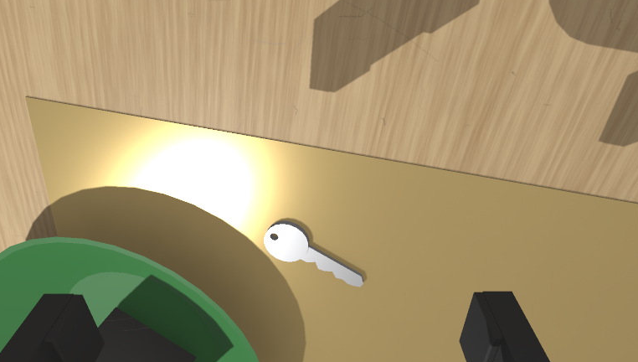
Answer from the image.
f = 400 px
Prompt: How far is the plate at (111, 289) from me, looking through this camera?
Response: It's roughly 22.4 cm from the lens.

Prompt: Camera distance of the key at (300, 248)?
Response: 19.0 cm from the camera.

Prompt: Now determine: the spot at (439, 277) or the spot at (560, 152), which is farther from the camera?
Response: I'd go with the spot at (439, 277).

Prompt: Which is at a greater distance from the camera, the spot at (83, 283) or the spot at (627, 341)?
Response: The spot at (83, 283) is further away.

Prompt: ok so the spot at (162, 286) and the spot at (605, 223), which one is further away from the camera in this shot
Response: The spot at (162, 286) is the farther one.

